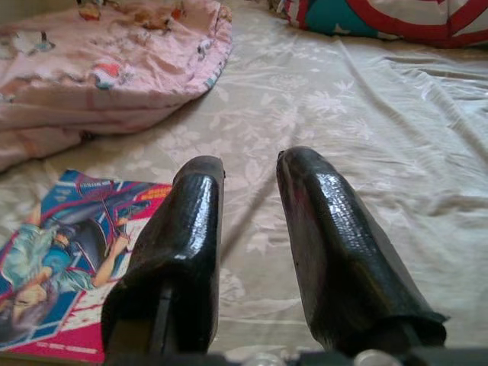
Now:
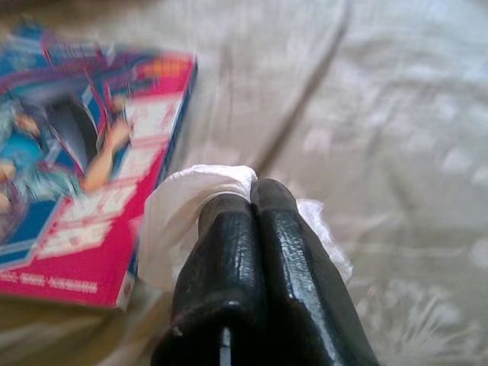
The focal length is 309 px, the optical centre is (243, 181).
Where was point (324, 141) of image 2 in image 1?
[263, 241]
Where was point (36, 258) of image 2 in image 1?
[59, 331]
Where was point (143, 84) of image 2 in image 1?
[140, 204]
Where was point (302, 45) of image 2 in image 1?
[256, 170]
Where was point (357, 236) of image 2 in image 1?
[275, 316]
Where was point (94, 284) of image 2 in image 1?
[94, 348]
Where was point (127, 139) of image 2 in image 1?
[125, 247]
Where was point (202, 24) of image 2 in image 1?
[186, 157]
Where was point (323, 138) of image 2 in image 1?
[263, 239]
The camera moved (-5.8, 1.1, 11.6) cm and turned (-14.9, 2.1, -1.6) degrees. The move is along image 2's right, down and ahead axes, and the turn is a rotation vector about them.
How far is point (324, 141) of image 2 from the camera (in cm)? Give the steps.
Match in image 1: (263, 241)
Lens distortion: small
With the camera's turn undone = (263, 241) rotated by (14.9, -2.1, 1.6) degrees = (251, 160)
Disparity in x = 251 - 324 = -73 px
Pixels from centre = 251 - 243 = 8 px
Depth = (focal length * move right - pixels from centre * move ahead) / disparity = (309 * (-5.8) - 8 * 11.6) / (-73) = (-1792.2 - 92.8) / (-73) = -1885 / (-73) = 25.8 cm
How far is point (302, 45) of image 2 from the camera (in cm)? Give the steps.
Match in image 1: (256, 170)
Lens distortion: small
With the camera's turn undone = (256, 170) rotated by (14.9, -2.1, 1.6) degrees = (246, 87)
Disparity in x = 246 - 302 = -56 px
Pixels from centre = 246 - 243 = 3 px
Depth = (focal length * move right - pixels from centre * move ahead) / disparity = (309 * (-5.8) - 3 * 11.6) / (-56) = (-1792.2 - 34.8) / (-56) = -1827 / (-56) = 32.6 cm
